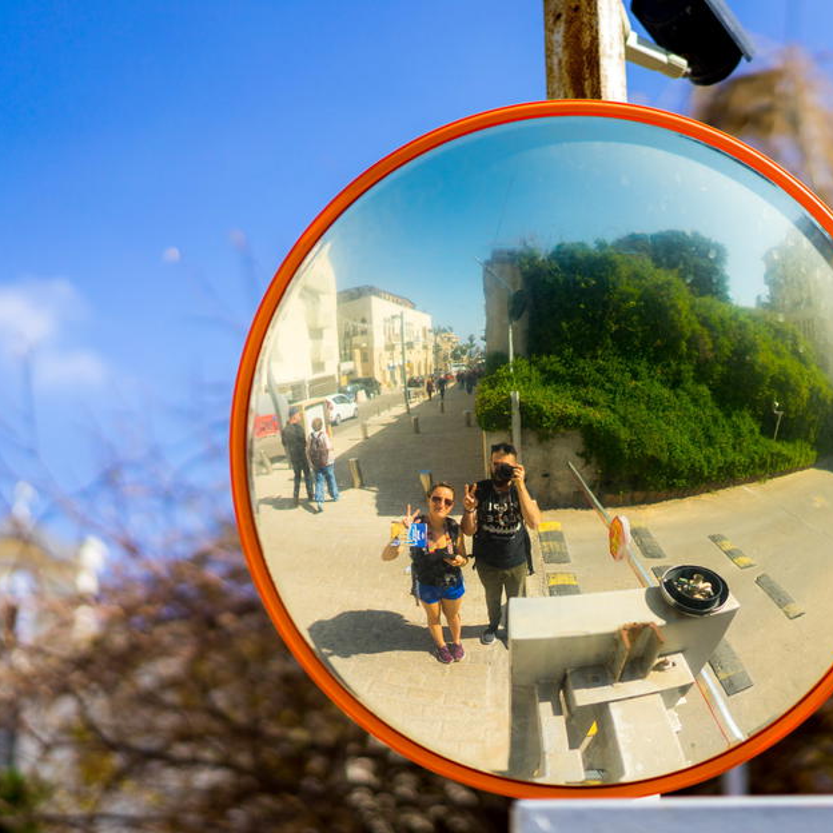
- distance from the spot at 764,557 to the convex traffic mirror @ 578,449?
- 0.191 metres
- Check whether the distance from the camera to the convex traffic mirror is below 2 metres. Write 1 for yes and 0 for no.
- 1
- Estimate how far from the lens the spot at 638,135 is.
- 0.959 metres
- I want to know how far the spot at 570,652 is from the spot at 329,514.
- 0.237 metres
- how far away is the spot at 764,557 from the camera in this shot
- 0.935 metres
- I'd like the distance from the camera to the spot at 570,652.
- 0.923 metres
- what is distance of the spot at 329,514 to the camera
- 0.907 metres
